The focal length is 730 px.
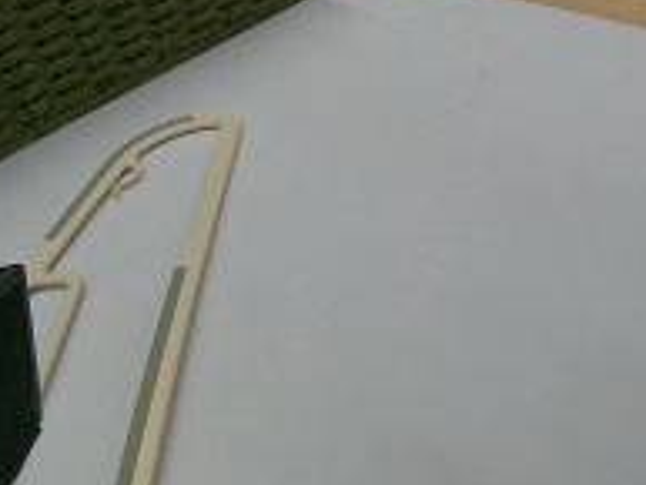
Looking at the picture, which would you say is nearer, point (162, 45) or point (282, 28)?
point (162, 45)

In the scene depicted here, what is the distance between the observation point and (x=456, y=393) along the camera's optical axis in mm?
261

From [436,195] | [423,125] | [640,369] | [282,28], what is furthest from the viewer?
[282,28]

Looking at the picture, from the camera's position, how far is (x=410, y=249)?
322 millimetres

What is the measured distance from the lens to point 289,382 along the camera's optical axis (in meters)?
0.273

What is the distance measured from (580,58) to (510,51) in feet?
0.132

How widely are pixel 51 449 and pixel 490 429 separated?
6.21 inches

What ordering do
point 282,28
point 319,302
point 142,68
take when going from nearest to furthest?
point 319,302
point 142,68
point 282,28

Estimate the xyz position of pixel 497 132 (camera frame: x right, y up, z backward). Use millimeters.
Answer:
(90, 57, -381)

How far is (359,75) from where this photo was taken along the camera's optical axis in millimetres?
444

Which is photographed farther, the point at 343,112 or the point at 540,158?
the point at 343,112

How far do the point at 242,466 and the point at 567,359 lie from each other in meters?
0.122

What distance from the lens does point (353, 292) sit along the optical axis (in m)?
0.306

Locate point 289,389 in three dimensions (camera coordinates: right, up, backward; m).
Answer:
(-0.013, -0.055, -0.272)

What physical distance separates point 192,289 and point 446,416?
0.404 feet

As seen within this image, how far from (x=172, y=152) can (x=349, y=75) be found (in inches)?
4.71

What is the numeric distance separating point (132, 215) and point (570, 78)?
25.1 centimetres

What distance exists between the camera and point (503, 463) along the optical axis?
9.36 inches

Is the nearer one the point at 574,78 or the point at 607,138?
the point at 607,138

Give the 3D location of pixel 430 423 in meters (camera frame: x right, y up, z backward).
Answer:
(0.037, -0.063, -0.253)

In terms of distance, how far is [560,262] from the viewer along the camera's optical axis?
11.94 inches

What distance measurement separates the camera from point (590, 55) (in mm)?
425

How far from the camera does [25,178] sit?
0.404 metres
